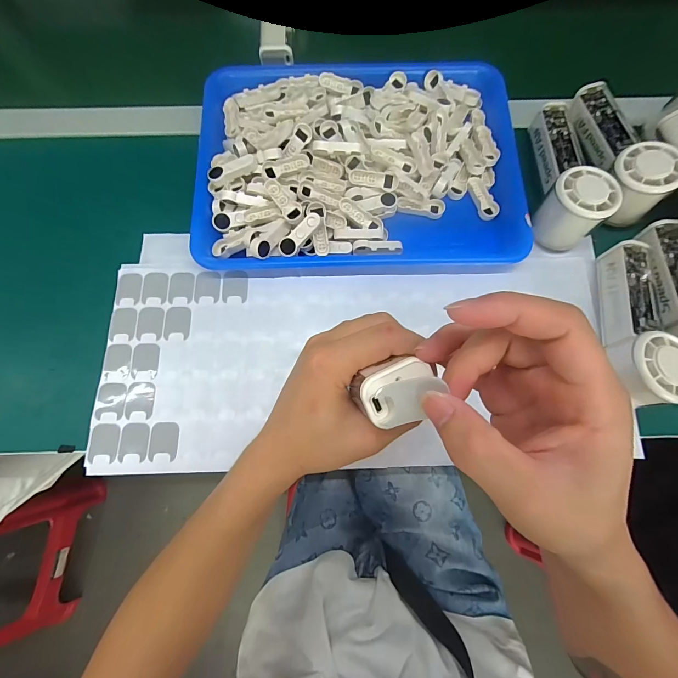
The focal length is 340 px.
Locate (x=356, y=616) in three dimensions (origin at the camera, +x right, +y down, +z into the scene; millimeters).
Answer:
(18, 285, 354)

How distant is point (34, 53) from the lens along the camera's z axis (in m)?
0.790

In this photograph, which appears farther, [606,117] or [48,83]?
[48,83]

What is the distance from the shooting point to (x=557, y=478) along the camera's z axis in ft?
0.451

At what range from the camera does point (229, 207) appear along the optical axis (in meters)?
0.357

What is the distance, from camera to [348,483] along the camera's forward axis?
0.443 m

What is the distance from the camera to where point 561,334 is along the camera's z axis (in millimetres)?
131

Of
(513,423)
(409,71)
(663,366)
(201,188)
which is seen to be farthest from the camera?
(409,71)

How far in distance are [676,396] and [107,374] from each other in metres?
0.476

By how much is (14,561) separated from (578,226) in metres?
1.517

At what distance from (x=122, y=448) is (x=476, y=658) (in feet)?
1.351

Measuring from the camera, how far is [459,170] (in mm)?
372

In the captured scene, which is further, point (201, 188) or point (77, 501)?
point (77, 501)

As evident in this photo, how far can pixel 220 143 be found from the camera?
0.376m

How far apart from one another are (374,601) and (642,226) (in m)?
0.472

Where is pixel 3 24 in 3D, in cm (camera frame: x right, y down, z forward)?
(-70.8, -66.3, 72.5)

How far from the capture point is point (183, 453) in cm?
30.6

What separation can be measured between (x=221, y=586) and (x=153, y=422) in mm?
149

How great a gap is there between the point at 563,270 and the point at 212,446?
376mm

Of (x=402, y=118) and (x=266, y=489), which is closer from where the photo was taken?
(x=266, y=489)

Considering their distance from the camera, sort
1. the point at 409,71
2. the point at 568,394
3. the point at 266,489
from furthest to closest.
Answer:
the point at 409,71
the point at 266,489
the point at 568,394

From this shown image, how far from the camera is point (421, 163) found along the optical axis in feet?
1.146

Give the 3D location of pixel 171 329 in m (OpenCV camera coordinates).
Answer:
(-0.163, -0.009, 0.335)
